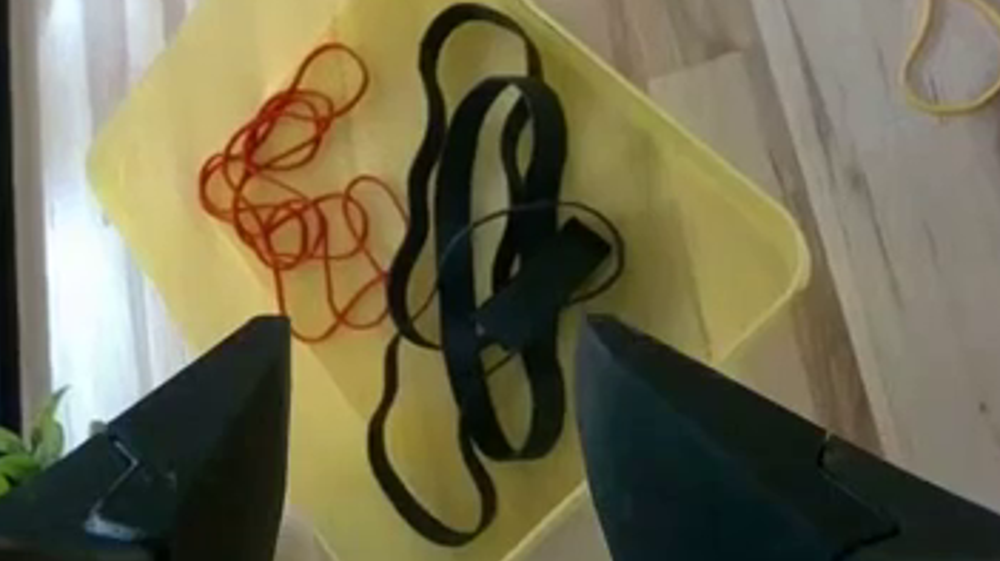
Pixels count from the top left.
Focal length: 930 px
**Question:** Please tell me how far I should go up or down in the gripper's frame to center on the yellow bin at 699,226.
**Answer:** Down: 0.067 metres.

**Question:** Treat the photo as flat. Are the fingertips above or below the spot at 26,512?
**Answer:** Above.

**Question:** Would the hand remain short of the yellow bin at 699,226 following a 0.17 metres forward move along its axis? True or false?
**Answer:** True.

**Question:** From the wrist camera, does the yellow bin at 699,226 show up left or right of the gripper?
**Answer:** right

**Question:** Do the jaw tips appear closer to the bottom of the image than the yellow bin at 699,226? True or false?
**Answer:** True.

